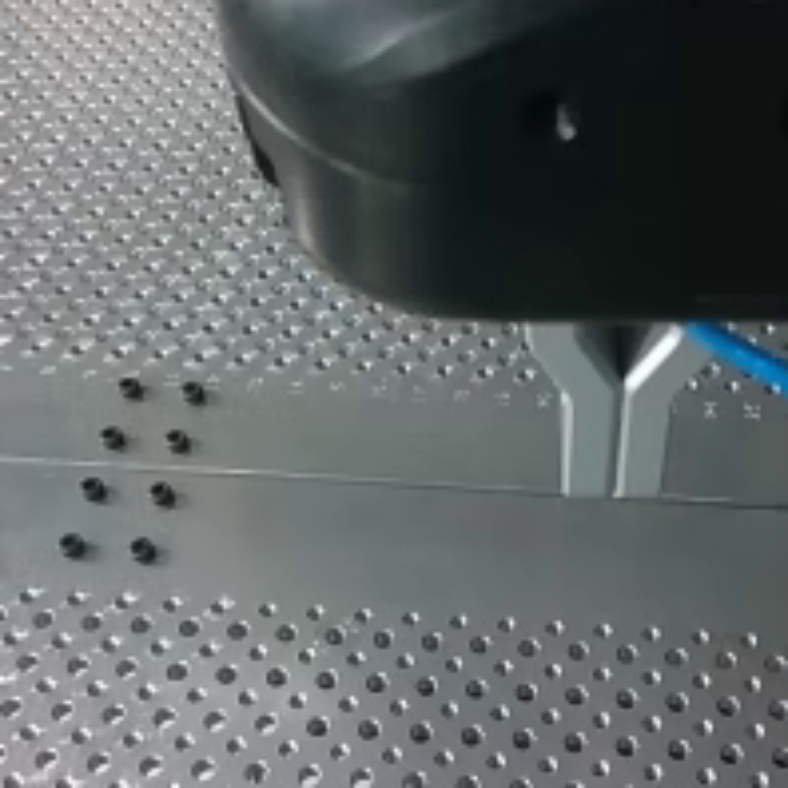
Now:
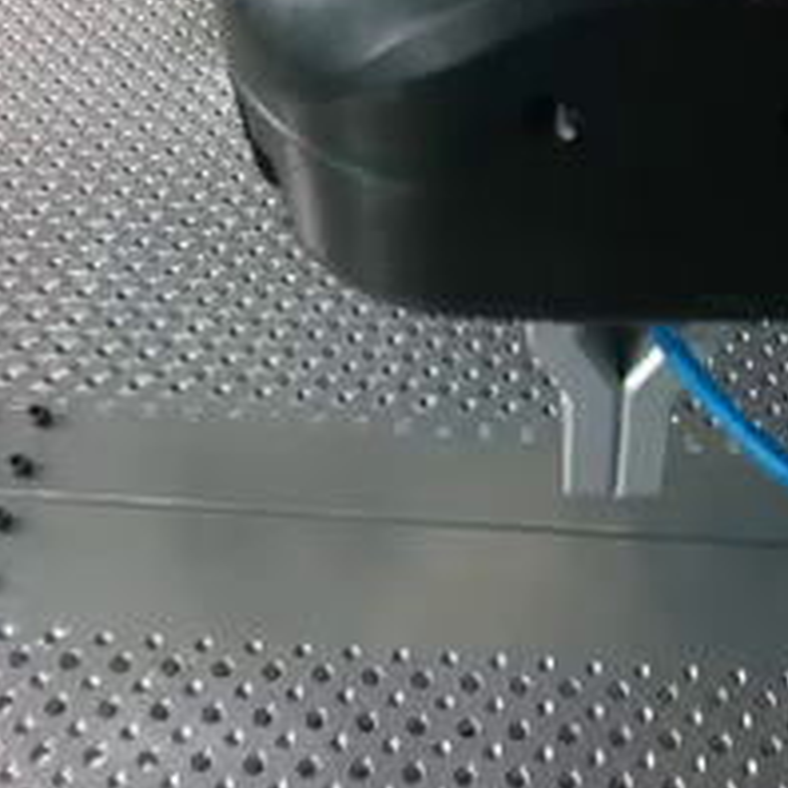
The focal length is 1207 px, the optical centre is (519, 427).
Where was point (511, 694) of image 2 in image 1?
[670, 666]
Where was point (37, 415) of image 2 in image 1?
[191, 392]
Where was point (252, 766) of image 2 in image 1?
[418, 734]
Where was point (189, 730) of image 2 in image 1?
[355, 698]
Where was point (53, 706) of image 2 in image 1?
[224, 675]
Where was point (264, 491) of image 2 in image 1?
[413, 466]
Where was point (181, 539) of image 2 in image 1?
[335, 513]
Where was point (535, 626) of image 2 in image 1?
[688, 599]
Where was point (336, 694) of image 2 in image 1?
[494, 665]
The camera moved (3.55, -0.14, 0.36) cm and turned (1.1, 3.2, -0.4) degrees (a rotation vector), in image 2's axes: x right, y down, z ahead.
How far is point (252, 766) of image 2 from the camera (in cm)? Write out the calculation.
Same point in image 1: (418, 734)
Lens distortion: small
Without the rotation = (418, 734) rotated by (-1.1, -3.2, 0.4) degrees = (347, 760)
Shift in x = 347 - 252 = 95 px
Pixels from centre = 347 - 519 = -172 px
Depth = (focal length × move right - pixels from centre × move ahead) / shift = (1207 × 3.55 - (-172) × 0.36) / 95 = (4284.85 - (-61.92)) / 95 = 4346.77 / 95 = 45.8 cm
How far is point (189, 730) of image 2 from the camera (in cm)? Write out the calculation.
Same point in image 1: (355, 698)
Lens distortion: small
Without the rotation = (355, 698) rotated by (-1.1, -3.2, 0.4) degrees = (283, 724)
Shift in x = 283 - 189 = 94 px
Pixels from centre = 283 - 519 = -236 px
Depth = (focal length × move right - pixels from centre × move ahead) / shift = (1207 × 3.55 - (-236) × 0.36) / 94 = (4284.85 - (-84.96)) / 94 = 4369.81 / 94 = 46.5 cm
